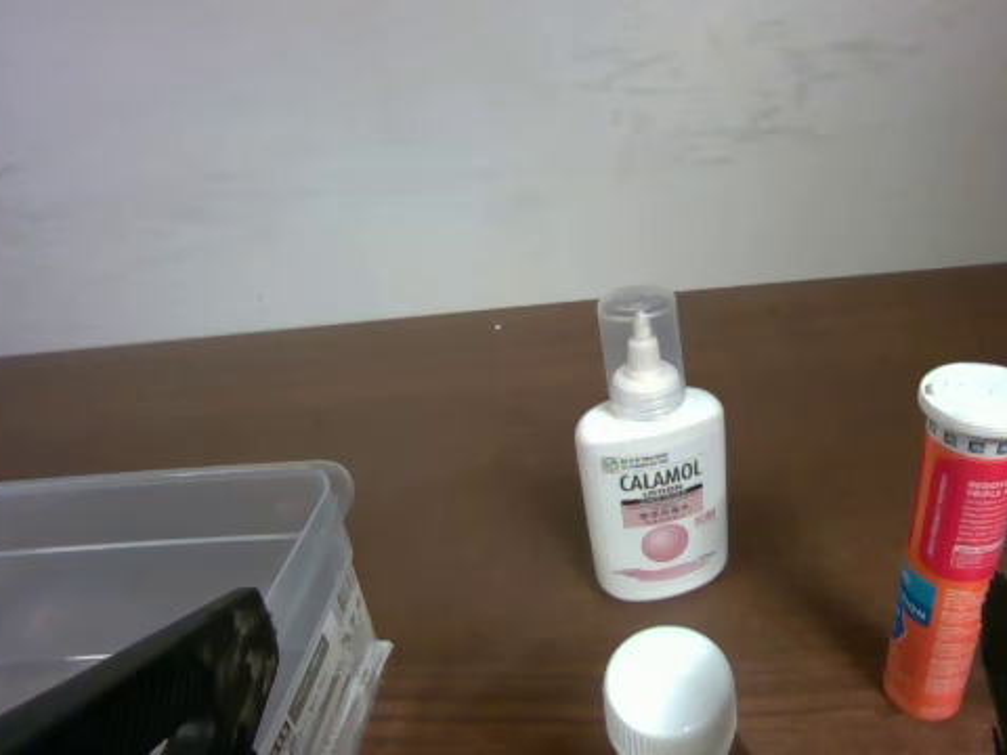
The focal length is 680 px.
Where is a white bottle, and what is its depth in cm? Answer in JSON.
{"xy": [651, 437], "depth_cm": 27.1}
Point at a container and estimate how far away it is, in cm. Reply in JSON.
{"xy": [987, 405], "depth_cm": 19.0}
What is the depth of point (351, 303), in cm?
63.7
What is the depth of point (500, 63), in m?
0.540
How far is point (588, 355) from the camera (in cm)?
53.7
